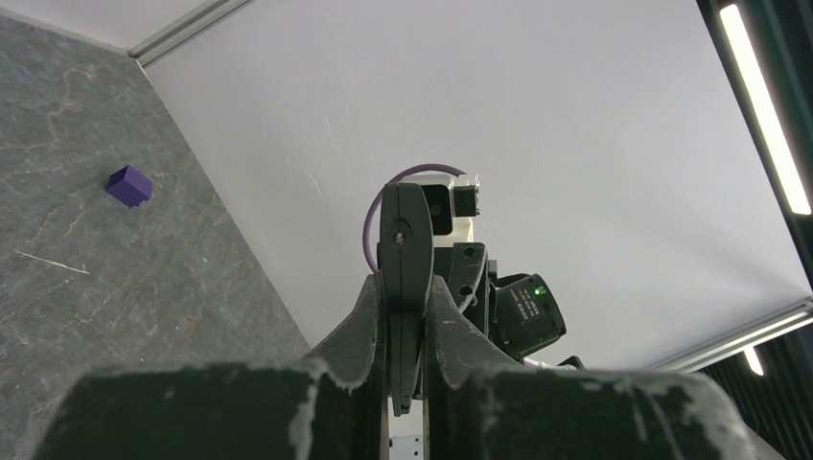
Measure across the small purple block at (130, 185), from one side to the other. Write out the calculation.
True size ≈ 4.4 cm
Edge pixels: (120, 200), (140, 172)
Size in pixels = √((140 − 120)² + (200 − 172)²) = 34 px
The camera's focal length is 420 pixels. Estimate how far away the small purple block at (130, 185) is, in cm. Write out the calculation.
Distance = focal length × true size / size in pixels = 420 × 4.4 / 34 = 54.4 cm
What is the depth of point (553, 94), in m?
0.760
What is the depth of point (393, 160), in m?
0.796
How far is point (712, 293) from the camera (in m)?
0.821
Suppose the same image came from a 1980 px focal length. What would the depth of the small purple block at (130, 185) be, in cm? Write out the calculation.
Distance = focal length × true size / size in pixels = 1980 × 4.4 / 34 = 256.2 cm
